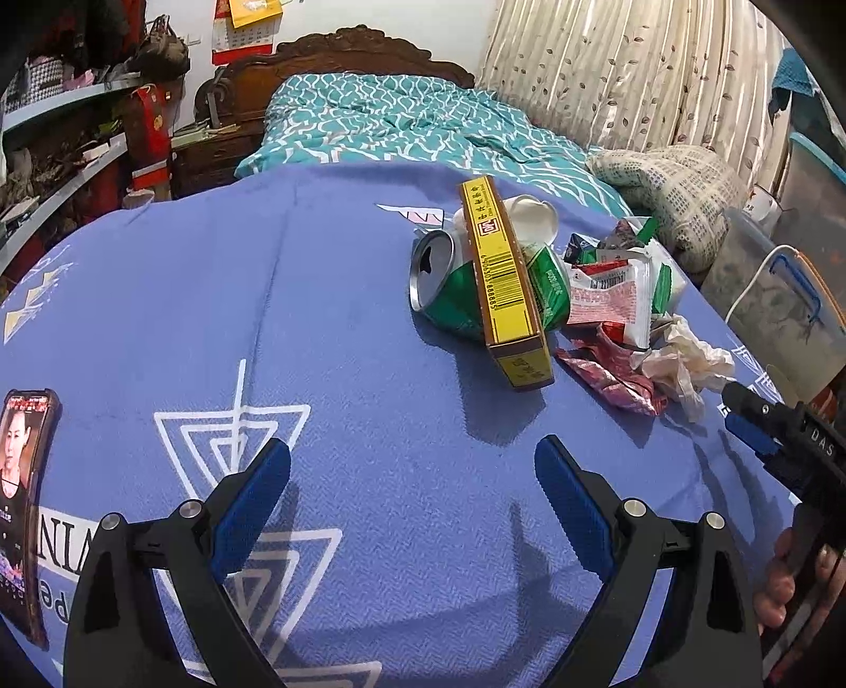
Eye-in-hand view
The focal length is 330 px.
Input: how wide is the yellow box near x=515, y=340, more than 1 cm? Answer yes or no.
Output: Yes.
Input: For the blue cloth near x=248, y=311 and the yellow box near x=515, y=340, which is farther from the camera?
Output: The blue cloth.
